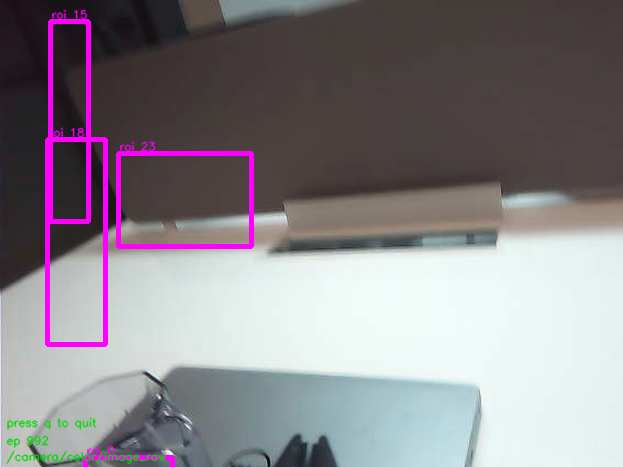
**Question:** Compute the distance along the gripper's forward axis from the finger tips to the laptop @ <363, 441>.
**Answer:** About 19.2 cm along the axis.

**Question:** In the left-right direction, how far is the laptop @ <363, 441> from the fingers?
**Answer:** Probably 0.9 cm right.

